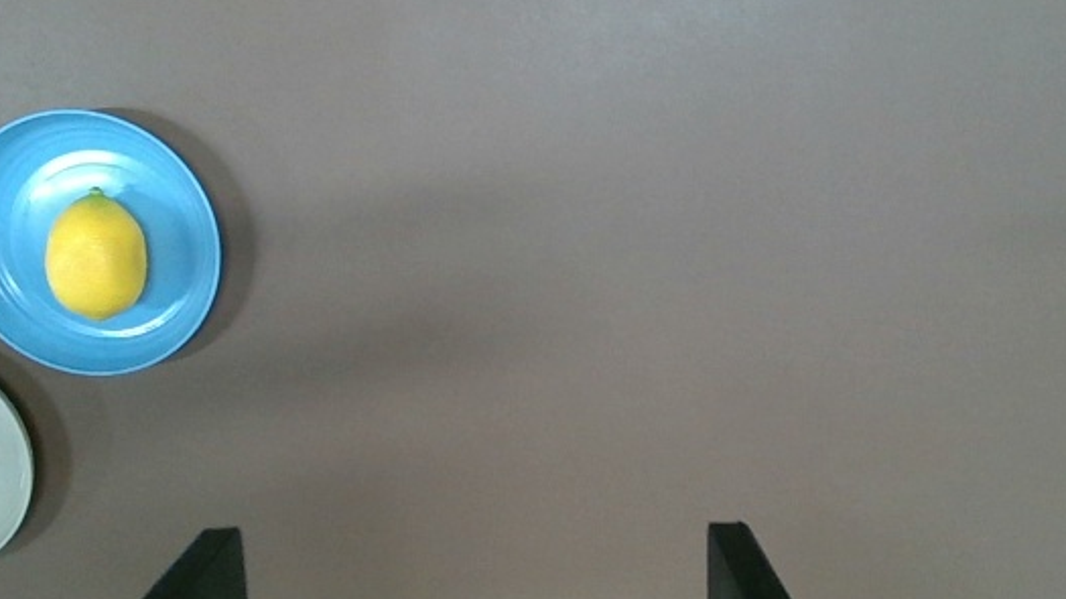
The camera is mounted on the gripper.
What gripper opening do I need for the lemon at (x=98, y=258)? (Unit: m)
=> 0.075
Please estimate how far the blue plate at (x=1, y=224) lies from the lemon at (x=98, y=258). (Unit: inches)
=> 4.1
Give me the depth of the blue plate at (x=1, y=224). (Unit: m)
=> 0.570
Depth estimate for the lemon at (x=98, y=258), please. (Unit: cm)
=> 53.0
